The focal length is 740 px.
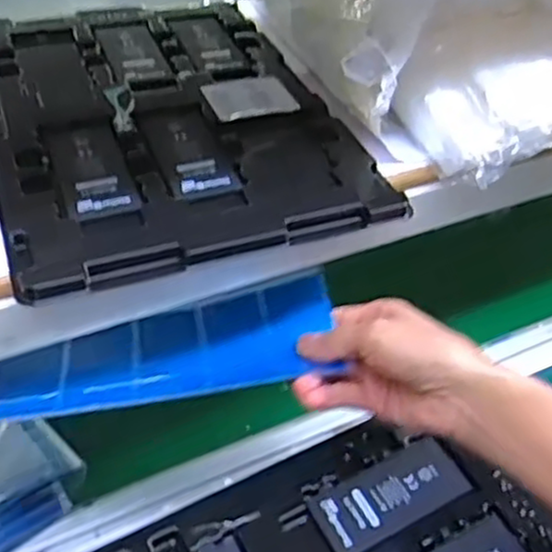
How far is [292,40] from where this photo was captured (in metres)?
0.582

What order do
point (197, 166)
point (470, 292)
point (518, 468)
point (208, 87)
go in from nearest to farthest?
1. point (518, 468)
2. point (197, 166)
3. point (208, 87)
4. point (470, 292)

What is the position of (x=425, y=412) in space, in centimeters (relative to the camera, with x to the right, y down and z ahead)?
(8.7, 7.8, 43.9)

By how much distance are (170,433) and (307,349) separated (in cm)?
17.5

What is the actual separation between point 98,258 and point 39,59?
24.1cm

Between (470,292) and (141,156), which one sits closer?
(141,156)

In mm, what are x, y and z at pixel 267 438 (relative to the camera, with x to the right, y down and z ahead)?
(-6, 128, 615)

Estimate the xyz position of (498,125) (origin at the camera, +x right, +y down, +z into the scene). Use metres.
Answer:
(0.147, -0.099, 0.477)

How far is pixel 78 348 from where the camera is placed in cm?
48.9

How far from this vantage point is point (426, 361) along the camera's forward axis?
16.89 inches

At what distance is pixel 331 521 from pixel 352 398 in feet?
0.239

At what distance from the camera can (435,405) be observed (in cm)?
43.4

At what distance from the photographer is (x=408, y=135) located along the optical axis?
1.656 ft

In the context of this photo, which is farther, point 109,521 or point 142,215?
point 109,521

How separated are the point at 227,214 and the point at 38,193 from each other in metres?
0.110

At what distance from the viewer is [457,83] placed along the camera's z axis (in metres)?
0.486

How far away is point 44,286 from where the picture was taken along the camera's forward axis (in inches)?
15.41

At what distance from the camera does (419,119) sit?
494mm

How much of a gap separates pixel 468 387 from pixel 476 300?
22.94 inches

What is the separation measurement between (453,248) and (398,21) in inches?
23.07

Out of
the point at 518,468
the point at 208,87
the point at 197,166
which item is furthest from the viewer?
the point at 208,87

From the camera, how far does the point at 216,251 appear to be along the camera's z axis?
42.3 cm

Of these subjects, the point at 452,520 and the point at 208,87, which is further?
the point at 208,87
